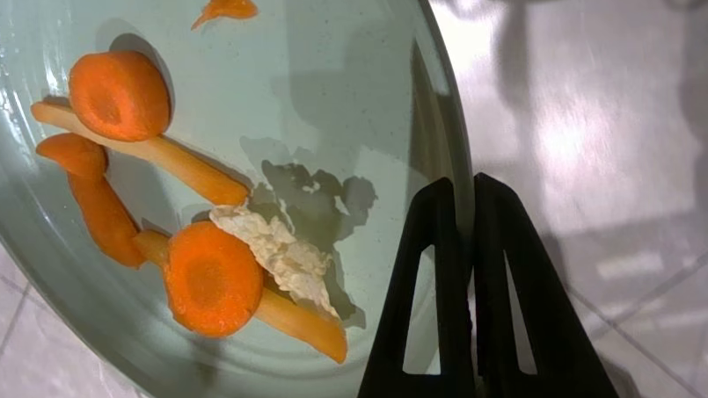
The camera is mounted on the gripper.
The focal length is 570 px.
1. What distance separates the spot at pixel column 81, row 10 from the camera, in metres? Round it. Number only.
0.18
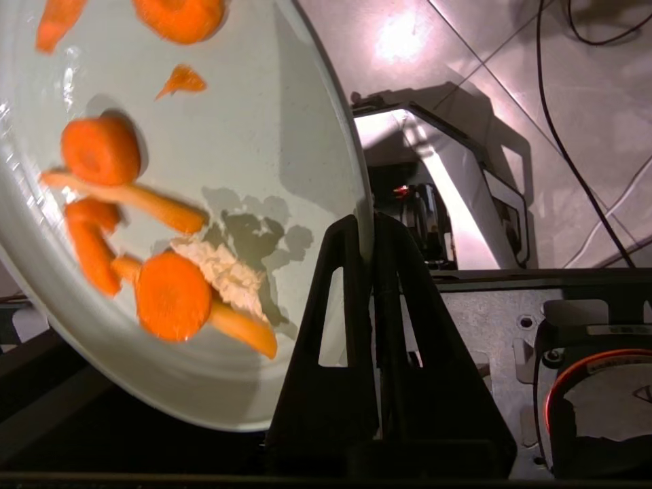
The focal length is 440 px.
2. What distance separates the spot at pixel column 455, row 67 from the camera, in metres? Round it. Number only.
0.89
